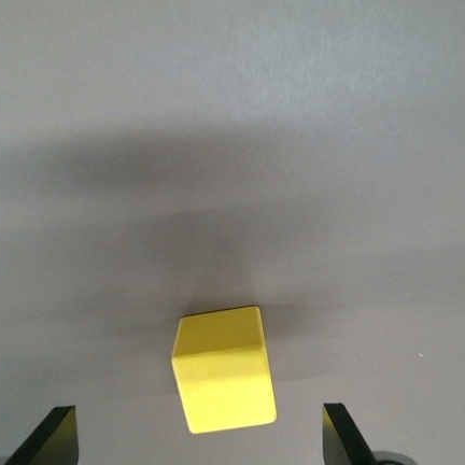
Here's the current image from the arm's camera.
<question>In this image, is the yellow block narrower than 20 millimeters? Write 1 for yes and 0 for no.</question>
<answer>0</answer>
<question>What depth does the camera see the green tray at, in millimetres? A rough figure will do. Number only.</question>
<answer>Not in this picture</answer>
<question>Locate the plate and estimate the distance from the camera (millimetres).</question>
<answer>Plate not visible</answer>
